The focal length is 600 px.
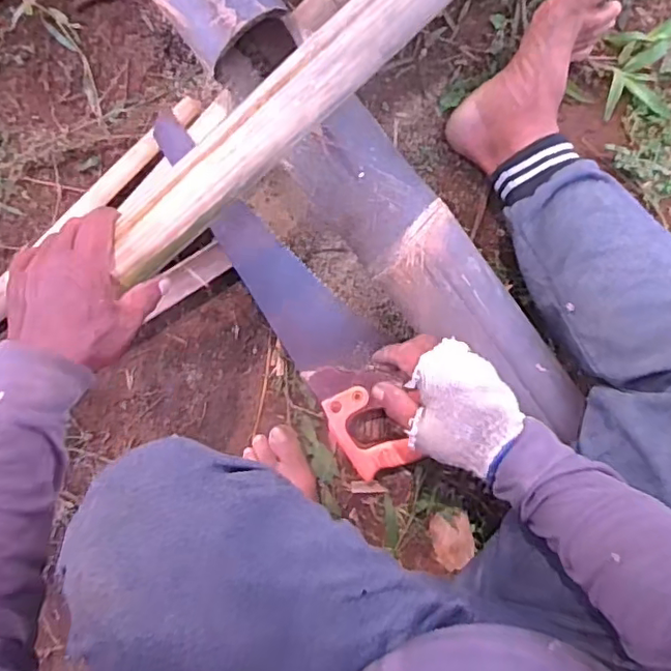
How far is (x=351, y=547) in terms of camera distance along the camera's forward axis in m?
0.407

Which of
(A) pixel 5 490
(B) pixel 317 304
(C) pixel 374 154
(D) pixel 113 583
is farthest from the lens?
(B) pixel 317 304

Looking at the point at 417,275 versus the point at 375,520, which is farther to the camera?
the point at 375,520

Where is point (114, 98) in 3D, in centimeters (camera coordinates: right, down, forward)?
(-26.2, -28.1, 71.1)

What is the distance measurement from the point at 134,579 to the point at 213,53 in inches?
18.72

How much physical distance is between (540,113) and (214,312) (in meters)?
0.417

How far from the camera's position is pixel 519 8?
68.8 centimetres

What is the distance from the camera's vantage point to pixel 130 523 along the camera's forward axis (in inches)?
12.04

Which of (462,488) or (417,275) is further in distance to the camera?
(462,488)

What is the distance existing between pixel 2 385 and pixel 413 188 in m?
0.384

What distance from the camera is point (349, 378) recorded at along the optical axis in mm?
663

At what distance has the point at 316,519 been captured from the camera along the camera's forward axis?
1.280 feet

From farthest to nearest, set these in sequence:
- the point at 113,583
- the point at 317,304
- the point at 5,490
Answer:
1. the point at 317,304
2. the point at 5,490
3. the point at 113,583

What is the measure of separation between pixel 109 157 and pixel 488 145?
43.9 centimetres

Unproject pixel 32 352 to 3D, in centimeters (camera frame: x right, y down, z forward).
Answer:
(-21.7, 1.2, 42.9)

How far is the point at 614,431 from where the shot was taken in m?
0.524

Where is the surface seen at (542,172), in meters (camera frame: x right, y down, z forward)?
(0.210, -0.166, 0.608)

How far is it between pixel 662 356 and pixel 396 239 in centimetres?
25.1

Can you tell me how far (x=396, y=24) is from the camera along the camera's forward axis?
469mm

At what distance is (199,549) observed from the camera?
0.999 feet

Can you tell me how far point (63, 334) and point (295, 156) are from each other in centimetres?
27.6

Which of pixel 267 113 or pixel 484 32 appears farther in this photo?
pixel 484 32

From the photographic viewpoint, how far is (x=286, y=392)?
0.697 meters
